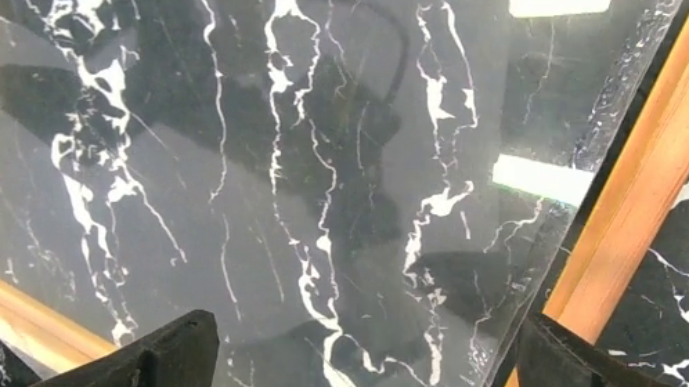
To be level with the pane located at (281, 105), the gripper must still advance 4.7 inches.
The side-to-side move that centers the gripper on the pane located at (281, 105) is 1.4 inches to the left.
